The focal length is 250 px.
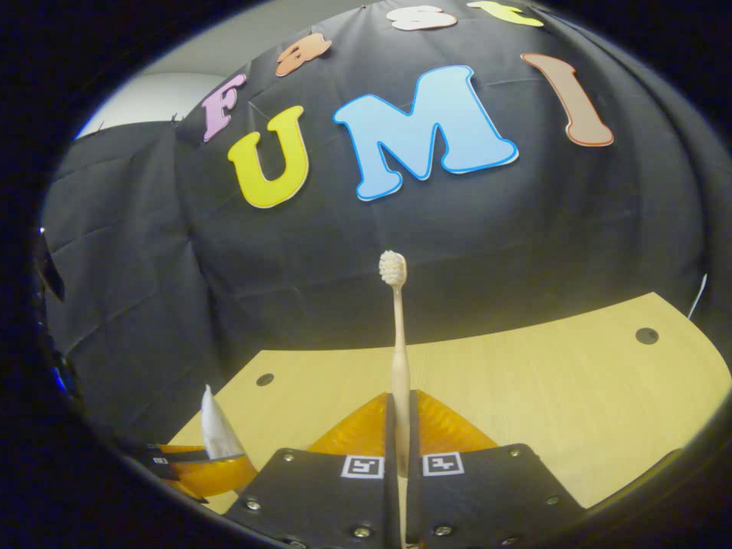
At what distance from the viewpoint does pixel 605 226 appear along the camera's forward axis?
31.3 cm

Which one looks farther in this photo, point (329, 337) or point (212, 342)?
point (212, 342)

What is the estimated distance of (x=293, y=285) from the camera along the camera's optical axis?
70.1 centimetres

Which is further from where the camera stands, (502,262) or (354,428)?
(502,262)

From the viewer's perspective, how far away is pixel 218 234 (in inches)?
30.29

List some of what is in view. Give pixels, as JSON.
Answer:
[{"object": "pale beige toothbrush", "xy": [398, 343]}]

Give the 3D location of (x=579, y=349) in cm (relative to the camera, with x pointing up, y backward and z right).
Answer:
(-14.6, -28.1, 35.7)

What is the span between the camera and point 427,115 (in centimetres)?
40.4

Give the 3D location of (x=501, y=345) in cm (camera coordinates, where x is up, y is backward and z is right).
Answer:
(-15.3, -39.3, 25.1)

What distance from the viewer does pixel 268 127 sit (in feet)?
1.935

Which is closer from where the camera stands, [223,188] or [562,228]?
[562,228]

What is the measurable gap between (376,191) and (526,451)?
1.781 feet

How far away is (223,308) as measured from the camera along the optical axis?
2.898ft

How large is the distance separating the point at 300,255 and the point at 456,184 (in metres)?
0.445

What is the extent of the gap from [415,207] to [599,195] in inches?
15.99

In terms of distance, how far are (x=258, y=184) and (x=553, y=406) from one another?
35.37 inches

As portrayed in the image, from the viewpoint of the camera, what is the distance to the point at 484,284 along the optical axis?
1.543 ft

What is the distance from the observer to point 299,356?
0.598 meters
